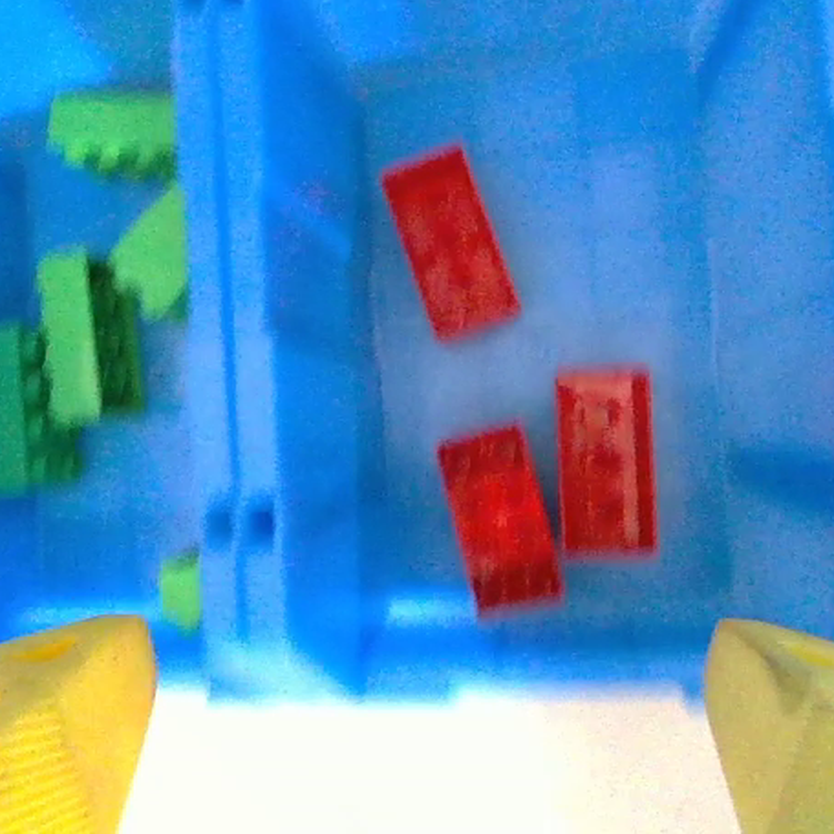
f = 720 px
- The green lego at (106,130) is fixed in place; which horizontal direction should the red lego at (439,216) be shifted to reach it?
= left
- To steer the gripper away from the green lego at (106,130), which vertical direction in the image is correct?
= down
- Should the gripper go down or up in the frame to widen its gap from the red lego at (439,216)?
= down
